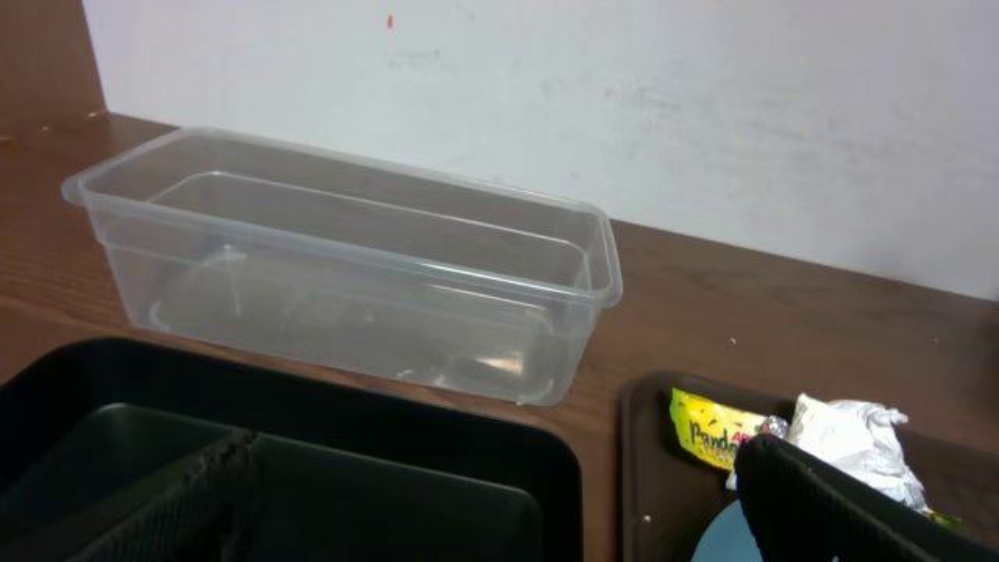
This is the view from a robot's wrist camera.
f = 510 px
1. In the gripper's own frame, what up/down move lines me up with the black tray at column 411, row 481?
Down by 14.0 centimetres.
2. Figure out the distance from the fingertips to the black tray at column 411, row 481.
19.3 centimetres.
